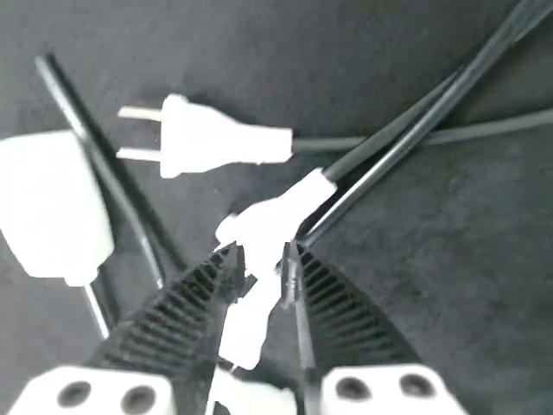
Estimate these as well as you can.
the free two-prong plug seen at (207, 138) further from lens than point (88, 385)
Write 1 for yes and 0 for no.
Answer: 1
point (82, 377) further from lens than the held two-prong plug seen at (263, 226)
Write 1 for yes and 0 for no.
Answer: 0
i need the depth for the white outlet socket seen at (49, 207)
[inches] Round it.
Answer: 5 in
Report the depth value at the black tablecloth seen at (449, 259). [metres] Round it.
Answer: 0.13 m
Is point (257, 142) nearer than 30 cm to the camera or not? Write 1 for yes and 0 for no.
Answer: 1
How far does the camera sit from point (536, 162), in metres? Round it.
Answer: 0.11 m
